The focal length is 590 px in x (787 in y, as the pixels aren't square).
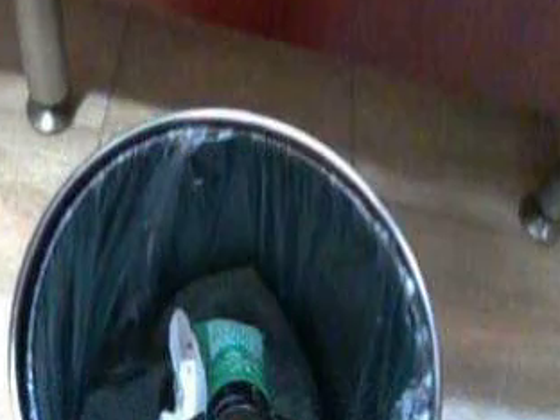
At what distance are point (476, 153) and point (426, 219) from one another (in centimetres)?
12.1

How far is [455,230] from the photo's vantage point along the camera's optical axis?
0.75m

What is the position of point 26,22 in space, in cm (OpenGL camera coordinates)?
(-26.8, 14.8, -59.8)

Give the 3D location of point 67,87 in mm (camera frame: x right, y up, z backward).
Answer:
(-251, 108, -671)

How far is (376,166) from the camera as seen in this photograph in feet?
2.52

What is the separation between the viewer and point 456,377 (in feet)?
2.17

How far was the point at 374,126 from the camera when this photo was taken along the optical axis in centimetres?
79.1

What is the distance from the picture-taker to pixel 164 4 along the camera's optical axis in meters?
0.52

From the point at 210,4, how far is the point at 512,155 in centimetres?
48.2

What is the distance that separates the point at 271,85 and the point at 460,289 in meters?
0.30

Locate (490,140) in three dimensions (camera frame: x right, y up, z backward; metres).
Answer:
(0.277, 0.067, -0.824)

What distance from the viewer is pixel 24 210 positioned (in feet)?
2.07

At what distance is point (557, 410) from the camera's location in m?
0.67

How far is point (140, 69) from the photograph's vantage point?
0.75 meters

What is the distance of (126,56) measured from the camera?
0.75m
